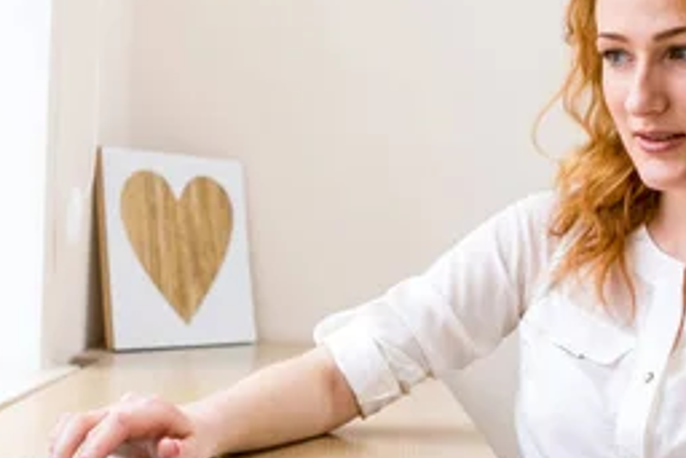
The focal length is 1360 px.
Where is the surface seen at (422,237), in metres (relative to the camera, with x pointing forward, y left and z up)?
(2.11, -0.12, -0.01)

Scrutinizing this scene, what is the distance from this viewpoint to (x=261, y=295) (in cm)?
214

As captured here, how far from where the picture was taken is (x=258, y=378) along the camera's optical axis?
1244mm

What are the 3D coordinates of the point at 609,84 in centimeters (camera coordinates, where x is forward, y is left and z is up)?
(131, -26, 14)

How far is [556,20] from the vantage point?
2.10m

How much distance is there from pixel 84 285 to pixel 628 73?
904 millimetres

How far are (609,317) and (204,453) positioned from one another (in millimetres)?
446

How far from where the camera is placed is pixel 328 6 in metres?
2.11

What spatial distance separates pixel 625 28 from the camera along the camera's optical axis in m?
1.27

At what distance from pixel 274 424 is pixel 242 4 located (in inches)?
41.1

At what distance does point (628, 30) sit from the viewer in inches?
50.1

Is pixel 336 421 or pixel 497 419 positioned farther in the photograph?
pixel 497 419

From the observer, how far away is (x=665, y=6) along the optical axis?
1.24 m

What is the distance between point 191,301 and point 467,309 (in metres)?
0.69

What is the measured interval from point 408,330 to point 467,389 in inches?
29.9

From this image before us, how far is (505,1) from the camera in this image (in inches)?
82.7

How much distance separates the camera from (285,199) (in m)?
2.13

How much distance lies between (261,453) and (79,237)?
2.37 ft

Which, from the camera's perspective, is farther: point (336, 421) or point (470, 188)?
point (470, 188)

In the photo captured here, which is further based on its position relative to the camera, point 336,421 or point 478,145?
point 478,145

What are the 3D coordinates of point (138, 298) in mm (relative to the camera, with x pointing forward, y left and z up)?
(1954, 295, -100)
